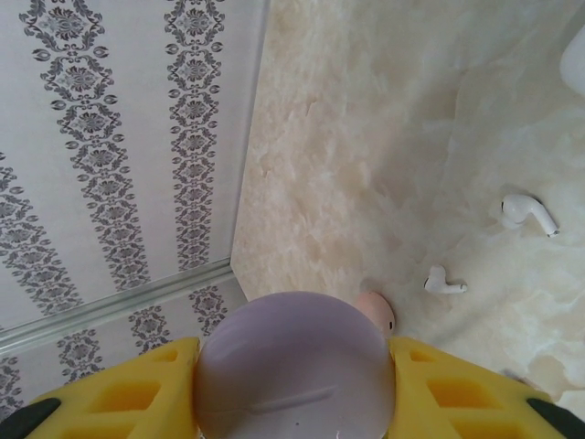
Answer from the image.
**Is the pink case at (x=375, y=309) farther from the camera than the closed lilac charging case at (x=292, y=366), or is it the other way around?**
The more distant is the pink case.

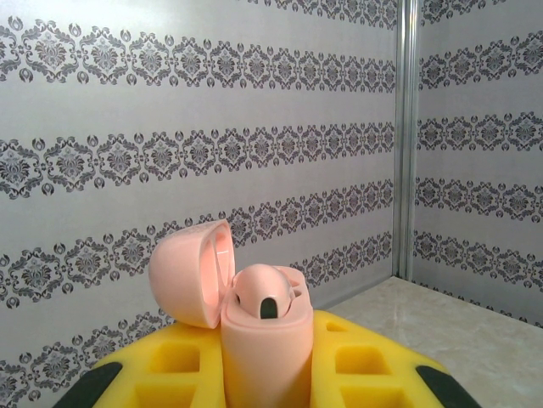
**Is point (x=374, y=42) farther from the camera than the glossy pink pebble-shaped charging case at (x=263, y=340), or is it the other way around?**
The more distant is point (x=374, y=42).

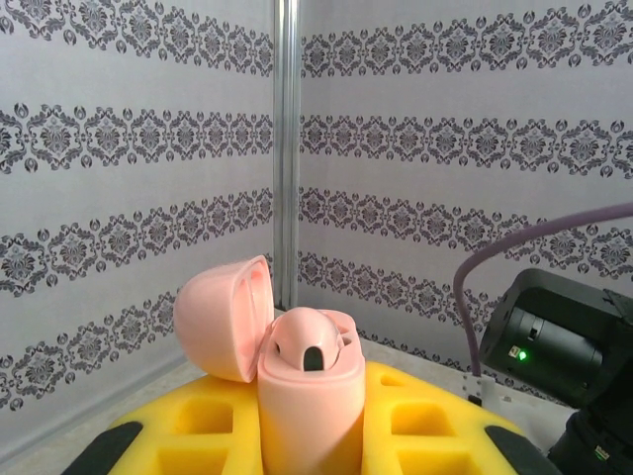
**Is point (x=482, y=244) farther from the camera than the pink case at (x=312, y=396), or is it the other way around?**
The more distant is point (x=482, y=244).

